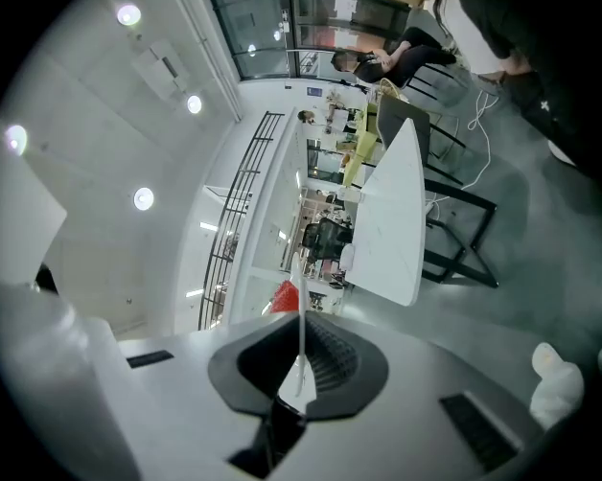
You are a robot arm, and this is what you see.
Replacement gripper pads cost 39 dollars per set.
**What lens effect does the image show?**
Wide-angle fisheye distortion

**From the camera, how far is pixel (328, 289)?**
3.29 m.

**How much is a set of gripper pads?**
39 dollars

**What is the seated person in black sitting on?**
A chair

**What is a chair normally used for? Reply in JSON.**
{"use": "sitting"}

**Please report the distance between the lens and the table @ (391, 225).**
0.50 m.

